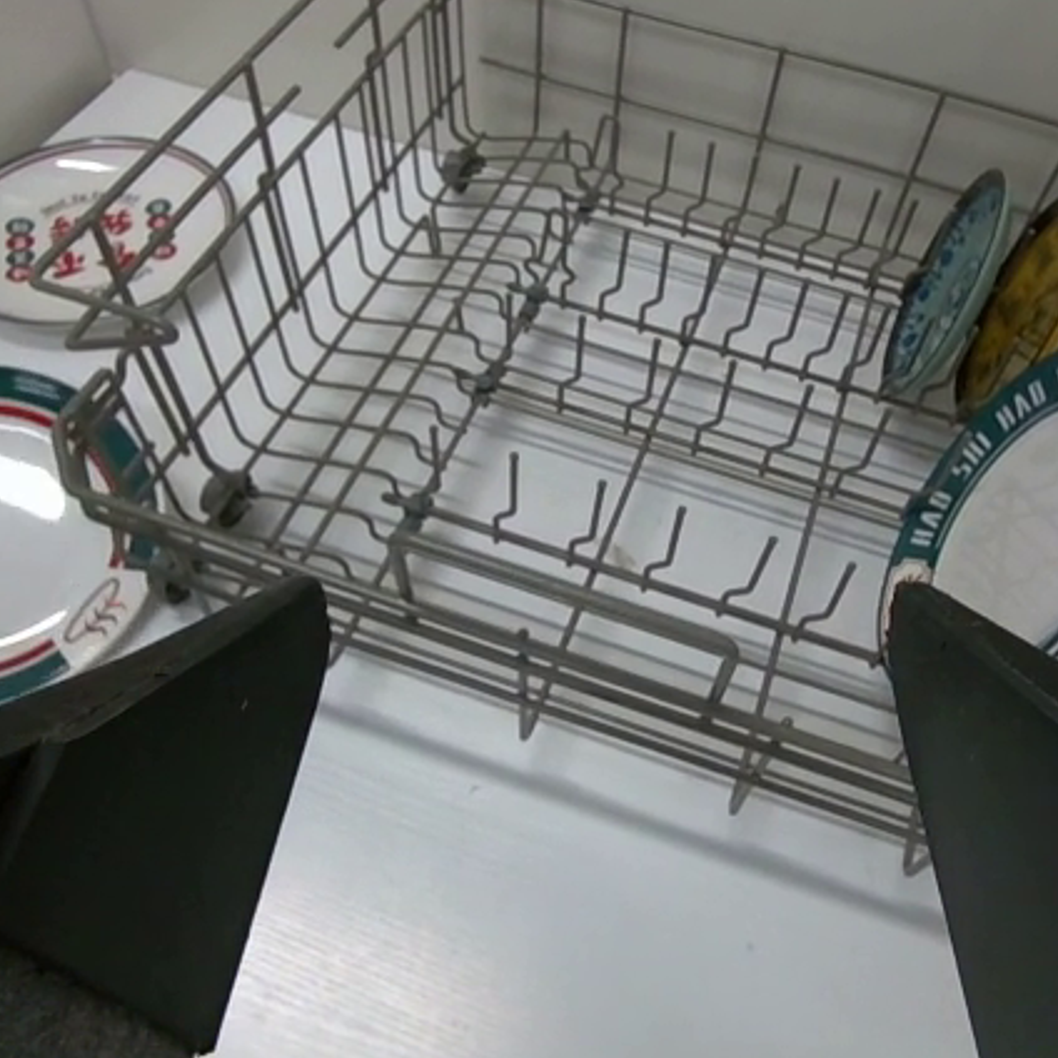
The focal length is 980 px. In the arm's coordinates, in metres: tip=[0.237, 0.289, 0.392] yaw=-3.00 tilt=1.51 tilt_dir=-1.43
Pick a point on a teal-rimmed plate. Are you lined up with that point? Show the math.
Teal-rimmed plate: pixel (1021, 525)
Going straight down, the gripper lands at: (590, 1002)
Error right in the picture ≈ 0.215 m
Error up in the picture ≈ 0.209 m
Picture right, in the arm's axes = (cos(yaw), sin(yaw)) = (cos(-3.00), sin(-3.00)) = (-0.990, -0.141)
Picture up, in the arm's axes = (-sin(yaw), cos(yaw)) = (0.141, -0.990)
Move = error right × picture right + error up × picture up = 0.215 × (-0.990, -0.141) + 0.209 × (0.141, -0.990) = (-0.183, -0.237) m
Target = tip + move = (0.237, 0.289) + (-0.183, -0.237) = (0.054, 0.052) m
Distance to move = √((-0.183)² + (-0.237)²) = 0.299 m
Lined up (within 0.02 m)? 0.299 ≥ 0.02, so no
